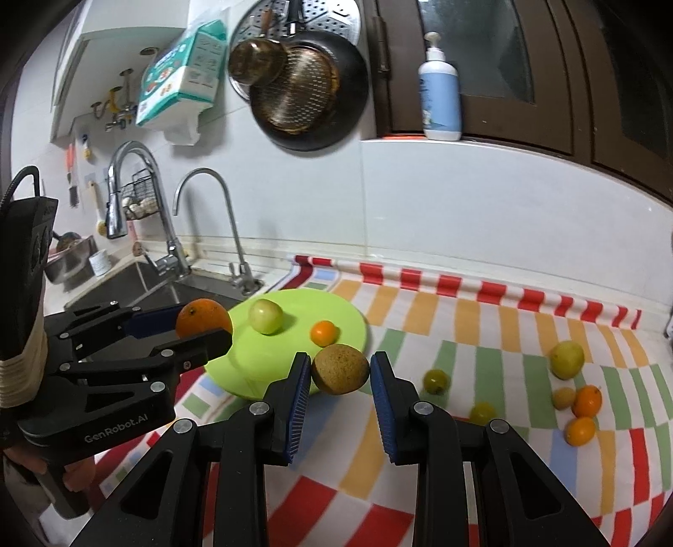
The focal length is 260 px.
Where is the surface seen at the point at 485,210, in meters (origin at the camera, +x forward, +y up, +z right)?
(0.336, 0.120, 0.220)

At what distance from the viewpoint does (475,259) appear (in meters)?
0.381

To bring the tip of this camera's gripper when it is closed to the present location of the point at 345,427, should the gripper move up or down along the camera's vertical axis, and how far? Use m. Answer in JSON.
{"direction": "down", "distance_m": 0.099}

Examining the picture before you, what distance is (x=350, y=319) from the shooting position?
13.97 inches

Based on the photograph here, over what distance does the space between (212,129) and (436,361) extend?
2.079 ft

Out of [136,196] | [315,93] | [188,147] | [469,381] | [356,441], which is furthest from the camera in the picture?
[136,196]

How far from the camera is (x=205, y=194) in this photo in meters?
0.569

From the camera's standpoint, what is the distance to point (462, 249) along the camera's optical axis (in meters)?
0.385

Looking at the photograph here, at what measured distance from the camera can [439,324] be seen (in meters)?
0.352

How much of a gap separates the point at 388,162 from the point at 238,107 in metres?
0.337

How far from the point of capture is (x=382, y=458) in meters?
0.196

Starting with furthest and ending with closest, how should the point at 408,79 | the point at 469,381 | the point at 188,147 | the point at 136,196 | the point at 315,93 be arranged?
the point at 136,196
the point at 188,147
the point at 408,79
the point at 315,93
the point at 469,381

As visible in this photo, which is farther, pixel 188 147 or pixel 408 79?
pixel 188 147

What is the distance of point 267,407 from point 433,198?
0.380 m

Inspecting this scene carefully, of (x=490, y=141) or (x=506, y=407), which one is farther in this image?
(x=490, y=141)

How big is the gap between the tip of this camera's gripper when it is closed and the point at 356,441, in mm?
137

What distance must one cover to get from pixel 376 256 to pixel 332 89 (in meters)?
0.294

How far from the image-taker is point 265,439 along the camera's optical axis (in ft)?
0.212

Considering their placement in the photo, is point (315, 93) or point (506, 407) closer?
point (506, 407)

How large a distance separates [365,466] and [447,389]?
0.406 feet

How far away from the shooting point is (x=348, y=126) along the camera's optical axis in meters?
0.346

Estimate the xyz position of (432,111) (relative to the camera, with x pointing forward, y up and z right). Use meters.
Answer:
(0.301, 0.264, 0.137)

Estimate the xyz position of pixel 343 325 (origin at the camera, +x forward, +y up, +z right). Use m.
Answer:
(0.349, -0.048, 0.004)

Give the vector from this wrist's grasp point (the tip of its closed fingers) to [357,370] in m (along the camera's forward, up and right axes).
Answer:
(-0.016, 0.000, 0.007)

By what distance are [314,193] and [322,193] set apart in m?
0.017

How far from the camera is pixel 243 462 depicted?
0.164 ft

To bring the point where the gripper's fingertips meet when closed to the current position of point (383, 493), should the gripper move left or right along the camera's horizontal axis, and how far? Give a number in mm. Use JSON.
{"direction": "right", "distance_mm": 35}
